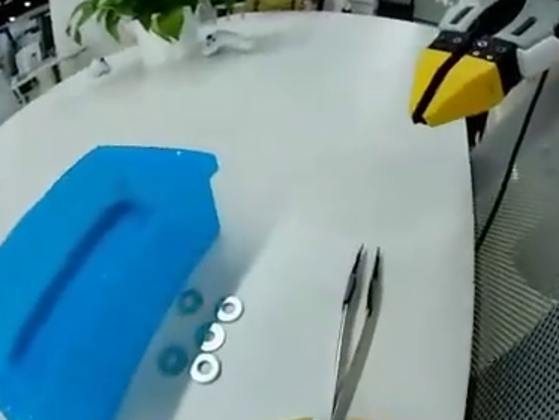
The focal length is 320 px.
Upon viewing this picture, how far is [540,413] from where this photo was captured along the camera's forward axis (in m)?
0.097

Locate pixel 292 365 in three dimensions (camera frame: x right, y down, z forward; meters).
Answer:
(0.005, 0.073, 0.137)

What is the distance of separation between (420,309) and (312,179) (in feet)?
0.437

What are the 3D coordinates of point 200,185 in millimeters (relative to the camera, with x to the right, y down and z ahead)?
(-44, -15, 173)

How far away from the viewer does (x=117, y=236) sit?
0.213 meters

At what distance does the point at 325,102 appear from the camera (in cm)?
37.2

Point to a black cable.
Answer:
[514, 152]

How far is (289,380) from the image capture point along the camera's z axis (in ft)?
0.431

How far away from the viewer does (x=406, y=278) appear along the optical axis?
170 mm

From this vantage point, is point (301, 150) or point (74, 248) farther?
point (301, 150)

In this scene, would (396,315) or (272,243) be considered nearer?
(396,315)

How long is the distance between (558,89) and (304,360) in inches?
12.29

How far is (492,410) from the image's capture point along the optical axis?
4.84 inches

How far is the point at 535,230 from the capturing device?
0.173 m

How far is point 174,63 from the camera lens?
2.038 feet

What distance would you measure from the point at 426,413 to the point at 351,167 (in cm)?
19.6

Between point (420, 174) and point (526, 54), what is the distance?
0.483 ft

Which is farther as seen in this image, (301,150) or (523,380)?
(301,150)

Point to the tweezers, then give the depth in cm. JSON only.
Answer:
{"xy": [364, 329], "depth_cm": 14.8}
